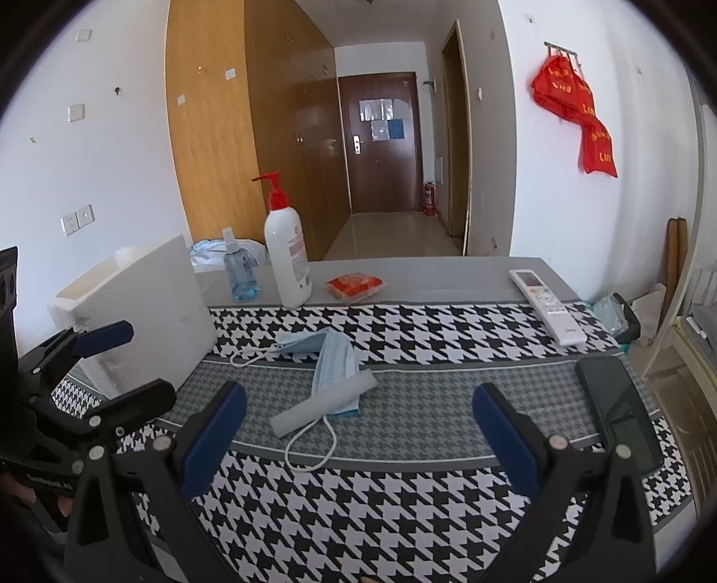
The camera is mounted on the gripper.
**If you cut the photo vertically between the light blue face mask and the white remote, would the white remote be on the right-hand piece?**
Yes.

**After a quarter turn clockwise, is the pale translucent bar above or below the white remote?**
Above.

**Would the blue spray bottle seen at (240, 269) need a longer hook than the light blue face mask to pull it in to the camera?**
Yes.

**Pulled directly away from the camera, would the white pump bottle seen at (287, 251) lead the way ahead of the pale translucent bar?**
Yes.

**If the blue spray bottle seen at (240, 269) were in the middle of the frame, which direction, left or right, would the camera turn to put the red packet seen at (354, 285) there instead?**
Right.

